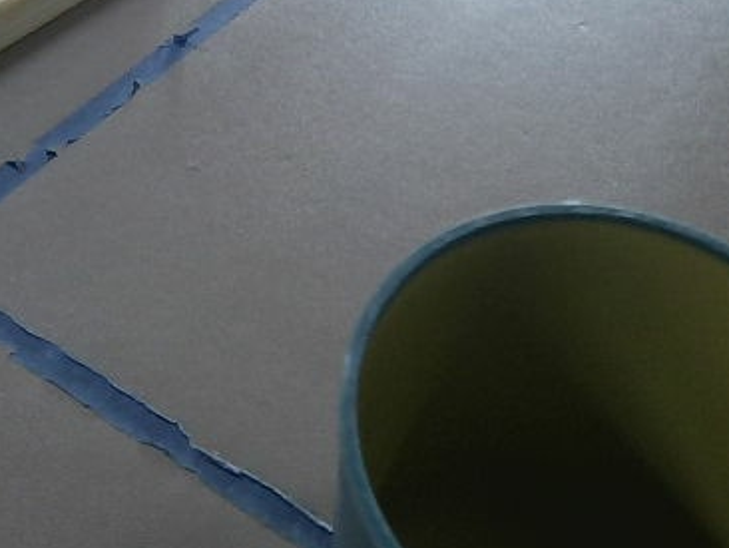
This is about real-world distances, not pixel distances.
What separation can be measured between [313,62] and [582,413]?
0.180 m

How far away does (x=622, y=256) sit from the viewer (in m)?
0.168

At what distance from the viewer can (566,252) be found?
0.169 m

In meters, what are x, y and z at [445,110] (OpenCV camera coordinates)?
(0.028, -0.056, 0.319)

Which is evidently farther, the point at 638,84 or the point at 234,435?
the point at 638,84

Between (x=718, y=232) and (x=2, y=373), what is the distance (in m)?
0.216

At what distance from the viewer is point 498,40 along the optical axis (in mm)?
346

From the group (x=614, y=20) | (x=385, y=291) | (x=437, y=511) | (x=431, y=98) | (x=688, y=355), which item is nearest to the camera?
(x=385, y=291)

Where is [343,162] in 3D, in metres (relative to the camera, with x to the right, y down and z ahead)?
(-0.007, -0.036, 0.298)

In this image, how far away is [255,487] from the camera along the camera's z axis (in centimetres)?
22.5

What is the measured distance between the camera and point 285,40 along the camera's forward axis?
0.335 metres

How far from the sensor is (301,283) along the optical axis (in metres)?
0.266

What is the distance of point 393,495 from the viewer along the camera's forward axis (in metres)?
0.208

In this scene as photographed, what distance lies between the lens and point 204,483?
225 mm

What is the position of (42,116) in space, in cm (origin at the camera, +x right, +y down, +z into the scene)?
(-10.3, -5.0, 29.9)

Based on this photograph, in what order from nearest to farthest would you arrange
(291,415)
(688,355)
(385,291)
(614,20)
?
(385,291) → (688,355) → (291,415) → (614,20)

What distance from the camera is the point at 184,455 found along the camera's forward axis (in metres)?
0.229

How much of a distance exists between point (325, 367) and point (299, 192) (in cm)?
6.5

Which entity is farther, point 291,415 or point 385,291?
point 291,415

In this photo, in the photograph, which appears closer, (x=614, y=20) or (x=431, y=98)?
(x=431, y=98)

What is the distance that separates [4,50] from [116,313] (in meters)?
0.122

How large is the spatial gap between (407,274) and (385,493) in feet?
0.235

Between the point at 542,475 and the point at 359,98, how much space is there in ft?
0.517
